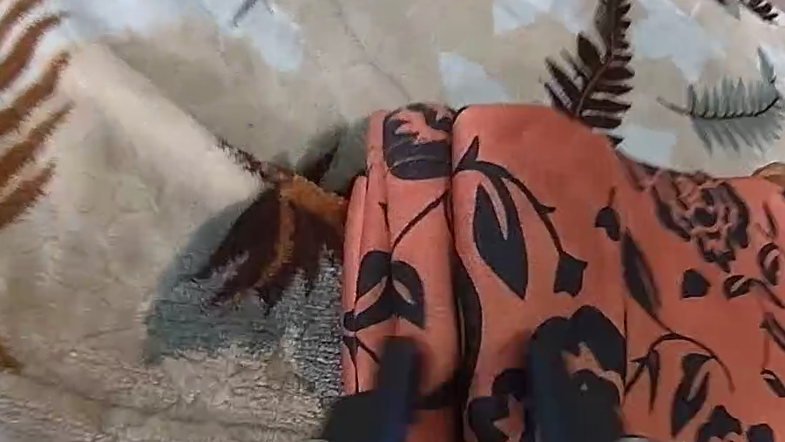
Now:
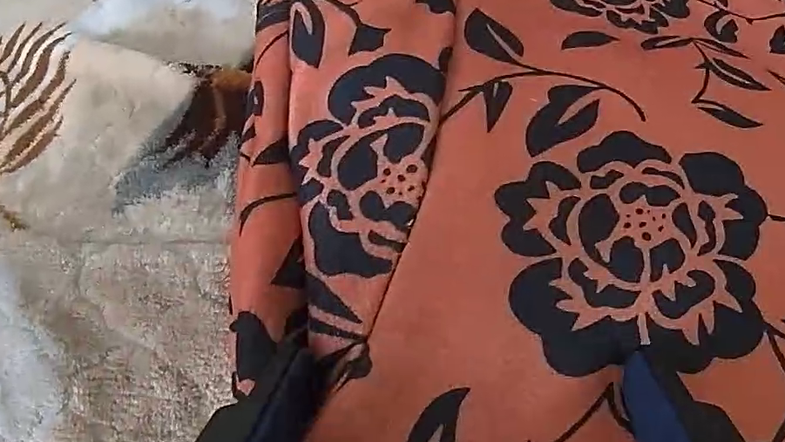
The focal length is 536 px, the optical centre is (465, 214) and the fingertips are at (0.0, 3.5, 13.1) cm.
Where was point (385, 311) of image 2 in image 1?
out of view
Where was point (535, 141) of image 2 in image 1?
[675, 421]
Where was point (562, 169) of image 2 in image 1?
out of view
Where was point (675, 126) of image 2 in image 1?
[748, 399]
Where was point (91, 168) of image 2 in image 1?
[104, 277]
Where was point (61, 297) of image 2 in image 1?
out of view
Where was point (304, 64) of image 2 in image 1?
[501, 284]
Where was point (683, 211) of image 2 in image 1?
out of view
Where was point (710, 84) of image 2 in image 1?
[769, 349]
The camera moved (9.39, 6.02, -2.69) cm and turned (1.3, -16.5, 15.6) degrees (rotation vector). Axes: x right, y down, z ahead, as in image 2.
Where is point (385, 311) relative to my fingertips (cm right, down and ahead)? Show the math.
Same point in image 1: out of view, so can't triangulate
Depth by eye ≈ 11.4 cm
Right of the camera = (x − centre x) × depth ÷ focal length = (385 − 465) × 11.4 ÷ 536 = -1.7 cm
Down from the camera = (y − centre y) × depth ÷ focal length = (311 − 214) × 11.4 ÷ 536 = 2.1 cm
Offset = (right, down, depth) − fingertips = (-1.7, 2.1, 11.4) − (0.0, 3.5, 13.1) = (-1.7, -1.4, -1.7) cm
If I closed now, would that point be between the fingertips? maybe
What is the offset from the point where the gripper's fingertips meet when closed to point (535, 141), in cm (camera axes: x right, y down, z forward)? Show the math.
Same point in image 1: (675, 421)
Lens distortion: too large to triangulate
Depth by eye ≈ 14.3 cm
Right of the camera = (x − centre x) × depth ÷ focal length = (535 − 465) × 14.3 ÷ 536 = 1.9 cm
Down from the camera = (y − centre y) × depth ÷ focal length = (141 − 214) × 14.3 ÷ 536 = -1.9 cm
Offset = (right, down, depth) − fingertips = (1.9, -1.9, 14.3) − (0.0, 3.5, 13.1) = (1.9, -5.4, 1.2) cm
If I closed now, would that point be between the fingertips? no
